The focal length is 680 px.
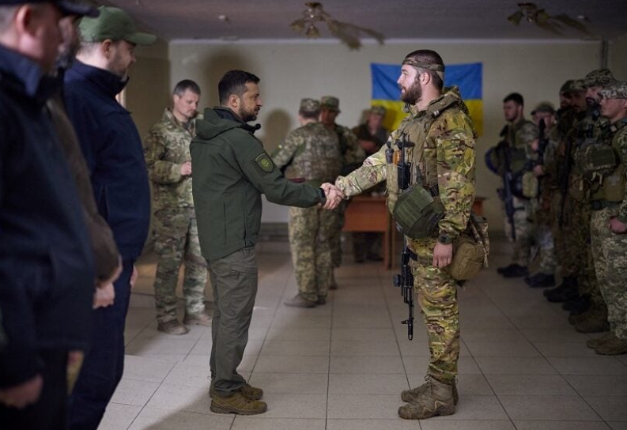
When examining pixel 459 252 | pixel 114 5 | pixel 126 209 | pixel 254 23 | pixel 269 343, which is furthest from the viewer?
pixel 254 23

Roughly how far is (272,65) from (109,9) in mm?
6439

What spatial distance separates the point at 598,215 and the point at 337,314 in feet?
6.76

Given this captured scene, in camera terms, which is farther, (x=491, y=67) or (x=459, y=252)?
(x=491, y=67)

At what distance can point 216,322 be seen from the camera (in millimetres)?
3306

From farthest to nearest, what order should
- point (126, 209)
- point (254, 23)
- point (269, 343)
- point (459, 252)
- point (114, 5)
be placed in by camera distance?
point (254, 23), point (114, 5), point (269, 343), point (459, 252), point (126, 209)

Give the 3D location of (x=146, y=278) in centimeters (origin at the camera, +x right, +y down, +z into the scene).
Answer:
(-162, 62, 656)

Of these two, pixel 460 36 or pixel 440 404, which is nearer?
pixel 440 404

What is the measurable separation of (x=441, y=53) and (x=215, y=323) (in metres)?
6.10

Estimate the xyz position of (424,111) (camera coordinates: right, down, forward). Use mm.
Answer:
(520, -485, 3182)

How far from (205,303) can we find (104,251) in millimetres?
3583

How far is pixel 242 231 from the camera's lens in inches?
123

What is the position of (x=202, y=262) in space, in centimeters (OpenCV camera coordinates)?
(-77, 33, 471)

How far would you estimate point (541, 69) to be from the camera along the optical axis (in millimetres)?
8395

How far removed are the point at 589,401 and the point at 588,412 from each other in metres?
0.16

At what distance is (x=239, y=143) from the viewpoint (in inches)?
122

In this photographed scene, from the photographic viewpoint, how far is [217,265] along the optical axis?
125 inches

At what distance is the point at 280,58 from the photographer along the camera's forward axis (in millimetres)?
8553

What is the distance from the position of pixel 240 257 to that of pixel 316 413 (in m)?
0.85

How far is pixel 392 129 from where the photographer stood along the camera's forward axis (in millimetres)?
8454

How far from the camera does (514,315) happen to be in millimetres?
5210

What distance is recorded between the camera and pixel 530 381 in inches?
146

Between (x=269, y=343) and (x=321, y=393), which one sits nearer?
(x=321, y=393)
